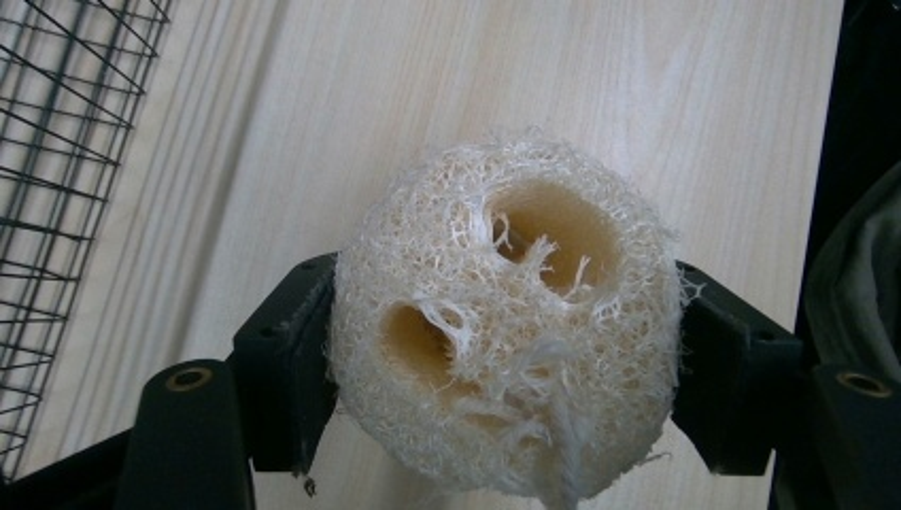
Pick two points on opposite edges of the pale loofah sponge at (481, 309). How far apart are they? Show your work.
Actual span ≈ 5.8 cm
Endpoints: (336, 281), (676, 347)
Span in pixels = √((676 - 336)² + (347 - 281)²) = 346 px
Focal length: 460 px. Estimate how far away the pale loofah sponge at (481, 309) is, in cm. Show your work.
Distance from the camera = focal length · actual span / span in pixels = 460 · 5.8 / 346 = 7.7 cm
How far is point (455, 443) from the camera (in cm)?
7.0
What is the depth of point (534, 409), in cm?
7.0
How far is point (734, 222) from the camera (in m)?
0.17
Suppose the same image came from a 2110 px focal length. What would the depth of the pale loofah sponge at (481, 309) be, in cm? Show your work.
Distance from the camera = focal length · actual span / span in pixels = 2110 · 5.8 / 346 = 35.4 cm
